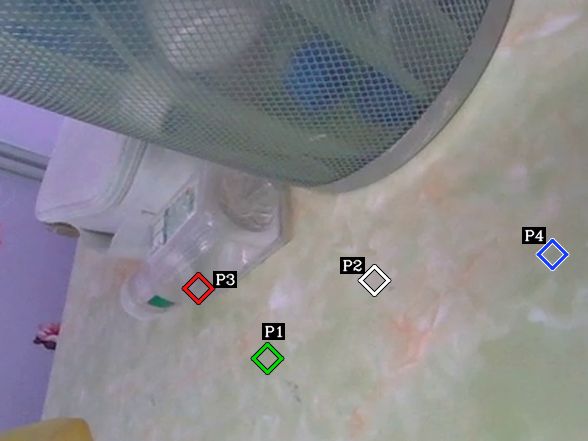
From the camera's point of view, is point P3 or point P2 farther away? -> point P3
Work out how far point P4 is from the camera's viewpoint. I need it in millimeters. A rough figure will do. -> 208
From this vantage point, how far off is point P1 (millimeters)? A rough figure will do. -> 347
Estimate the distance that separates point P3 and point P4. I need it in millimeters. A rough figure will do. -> 259
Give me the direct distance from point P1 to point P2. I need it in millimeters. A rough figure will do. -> 96
